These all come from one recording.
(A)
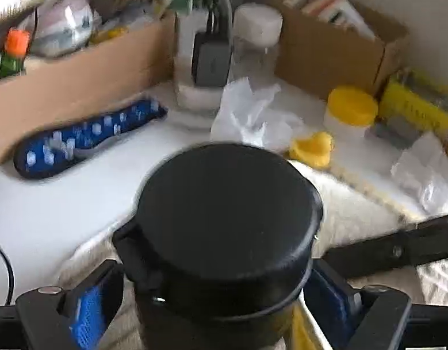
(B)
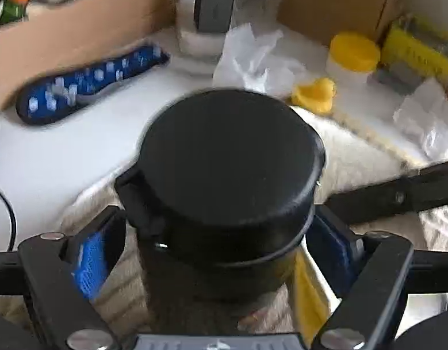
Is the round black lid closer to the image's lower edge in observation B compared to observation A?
no

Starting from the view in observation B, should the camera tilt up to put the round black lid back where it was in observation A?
yes

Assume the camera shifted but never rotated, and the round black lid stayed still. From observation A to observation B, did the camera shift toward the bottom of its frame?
yes

